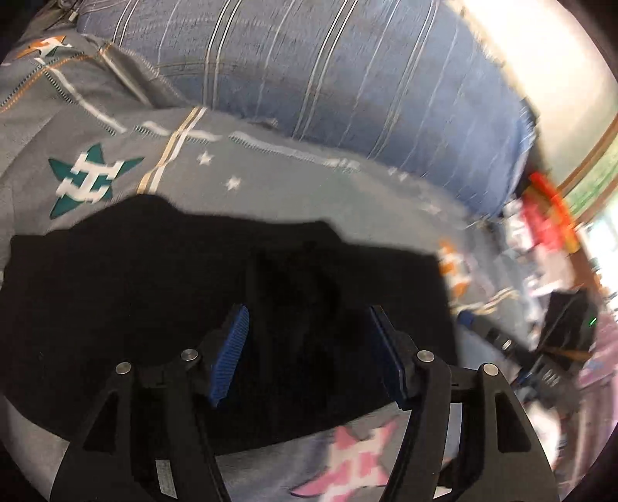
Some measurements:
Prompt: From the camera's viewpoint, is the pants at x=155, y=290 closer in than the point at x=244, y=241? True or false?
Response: true

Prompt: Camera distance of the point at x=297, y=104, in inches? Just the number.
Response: 12.2

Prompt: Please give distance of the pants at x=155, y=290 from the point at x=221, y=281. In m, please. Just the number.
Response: 0.045

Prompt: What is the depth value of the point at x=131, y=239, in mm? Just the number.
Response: 131

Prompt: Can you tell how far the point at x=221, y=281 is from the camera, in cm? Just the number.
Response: 14.9

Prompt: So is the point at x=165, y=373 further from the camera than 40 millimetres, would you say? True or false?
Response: true

